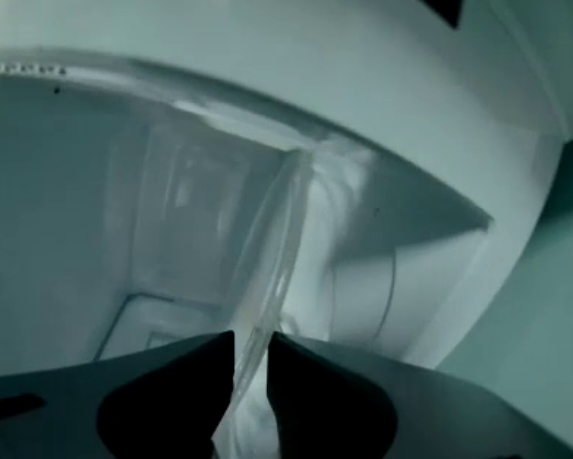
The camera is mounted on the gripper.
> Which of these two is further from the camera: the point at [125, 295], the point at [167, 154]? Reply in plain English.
Probably the point at [125, 295].
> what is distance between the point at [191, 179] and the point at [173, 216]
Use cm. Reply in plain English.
Estimated: 5.9 cm.
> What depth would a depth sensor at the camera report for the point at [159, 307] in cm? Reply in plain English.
Its depth is about 31.2 cm.
